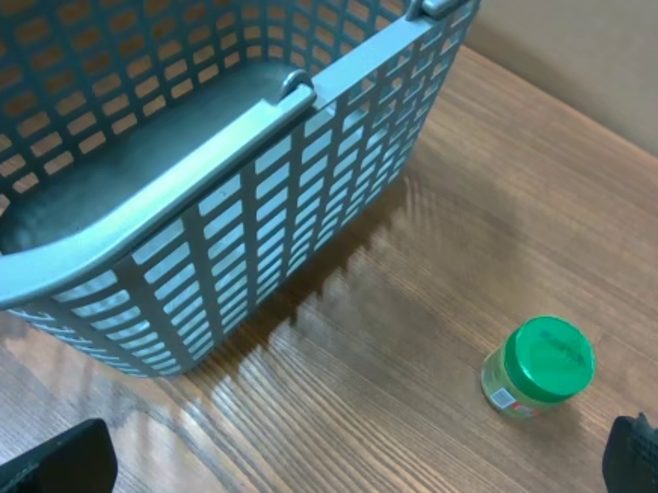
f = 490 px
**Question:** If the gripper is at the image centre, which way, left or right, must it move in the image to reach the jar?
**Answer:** Right.

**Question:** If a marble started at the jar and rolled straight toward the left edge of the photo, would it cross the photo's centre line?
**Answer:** Yes.

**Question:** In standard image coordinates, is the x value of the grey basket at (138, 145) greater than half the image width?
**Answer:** No.

